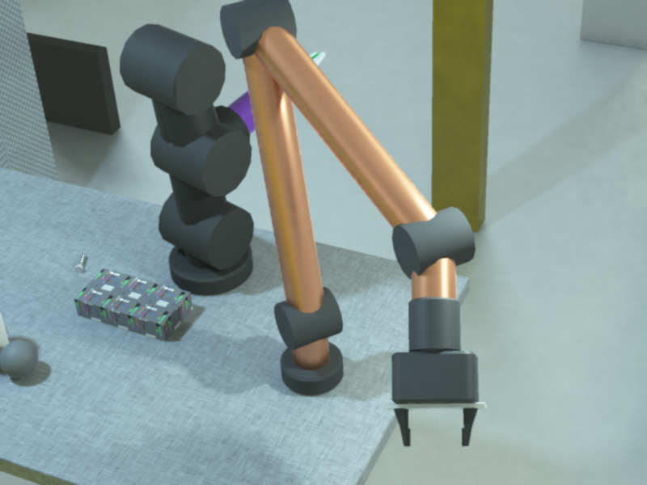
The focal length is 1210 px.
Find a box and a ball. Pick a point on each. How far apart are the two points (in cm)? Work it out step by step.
Box: at (133, 304), depth ≈ 189.4 cm
Ball: at (19, 359), depth ≈ 179.0 cm
Gap in the image plane ≈ 17.2 cm
Depth gap = 189.4 - 179.0 = 10.4 cm
Total distance = √(gap in the image plane² + depth gap²) = √(17.2² + 10.4²) = 20.1 cm
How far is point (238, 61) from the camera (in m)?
4.134
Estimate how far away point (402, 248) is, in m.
1.463
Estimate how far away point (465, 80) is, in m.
3.030
